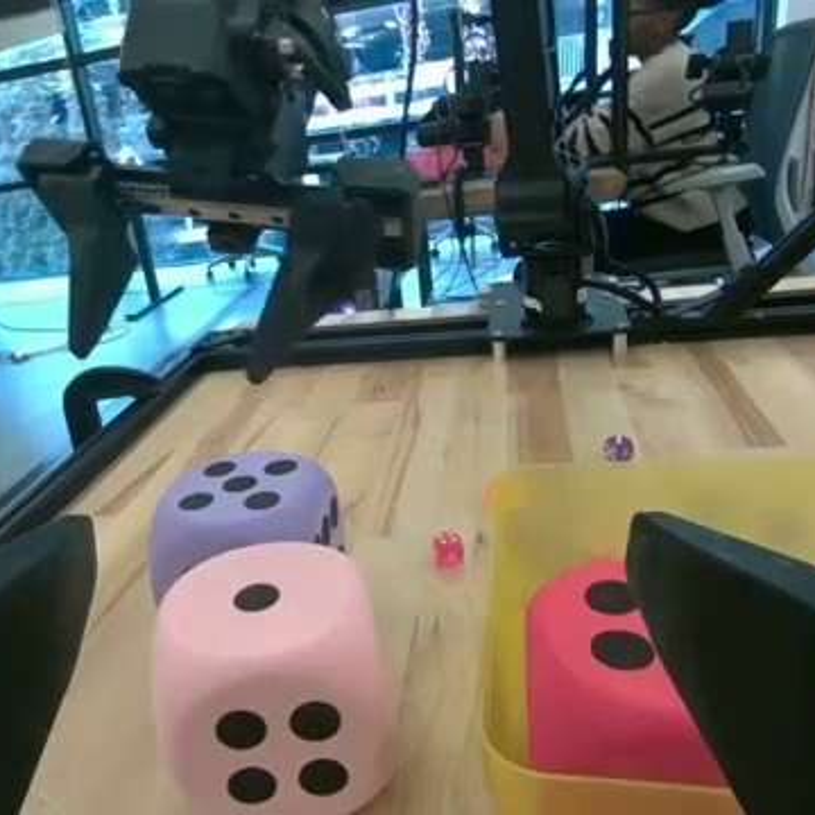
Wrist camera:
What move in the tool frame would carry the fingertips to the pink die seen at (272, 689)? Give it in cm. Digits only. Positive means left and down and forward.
(2.2, 11.9, 10.7)

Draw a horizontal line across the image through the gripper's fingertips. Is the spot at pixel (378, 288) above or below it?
above

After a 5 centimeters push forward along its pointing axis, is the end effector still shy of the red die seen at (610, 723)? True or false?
true

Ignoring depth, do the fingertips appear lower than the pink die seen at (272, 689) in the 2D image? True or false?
false

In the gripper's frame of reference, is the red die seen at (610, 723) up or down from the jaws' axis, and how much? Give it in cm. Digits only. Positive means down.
9.5

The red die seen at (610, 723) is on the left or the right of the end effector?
right

